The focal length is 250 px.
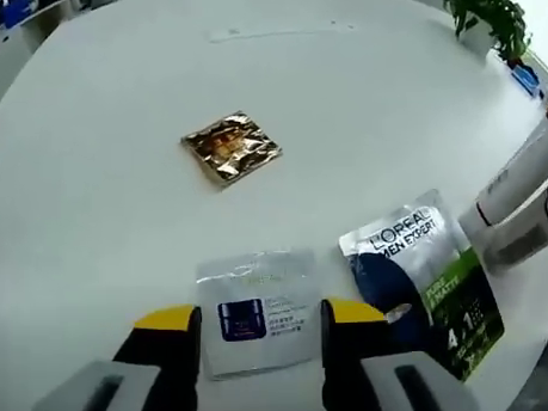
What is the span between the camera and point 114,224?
0.520 ft

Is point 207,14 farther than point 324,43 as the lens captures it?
Yes

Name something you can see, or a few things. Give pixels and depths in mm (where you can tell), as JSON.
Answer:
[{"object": "blue label", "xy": [257, 306], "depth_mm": 116}, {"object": "gold sachet", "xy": [232, 147], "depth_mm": 199}, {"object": "green sachet", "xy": [431, 284], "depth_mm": 152}, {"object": "white tube", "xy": [527, 177]}]

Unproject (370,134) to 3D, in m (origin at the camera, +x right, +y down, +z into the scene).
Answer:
(0.095, -0.067, 0.225)

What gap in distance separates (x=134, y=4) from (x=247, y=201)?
0.737m

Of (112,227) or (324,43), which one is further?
(324,43)

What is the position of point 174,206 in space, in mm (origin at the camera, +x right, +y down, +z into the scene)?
(-71, 1, 171)

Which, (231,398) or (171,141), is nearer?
(231,398)

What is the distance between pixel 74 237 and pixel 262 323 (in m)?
0.154

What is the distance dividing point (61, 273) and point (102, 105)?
7.65 inches

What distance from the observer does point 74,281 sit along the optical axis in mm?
132

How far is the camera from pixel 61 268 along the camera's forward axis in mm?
134

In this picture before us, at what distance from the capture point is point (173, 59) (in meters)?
0.274

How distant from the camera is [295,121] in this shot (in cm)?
22.3

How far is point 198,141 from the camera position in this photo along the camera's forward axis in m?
0.200

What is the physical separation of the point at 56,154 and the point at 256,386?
273mm

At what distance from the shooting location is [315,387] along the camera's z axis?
4.74 inches

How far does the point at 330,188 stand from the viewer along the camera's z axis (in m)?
0.190
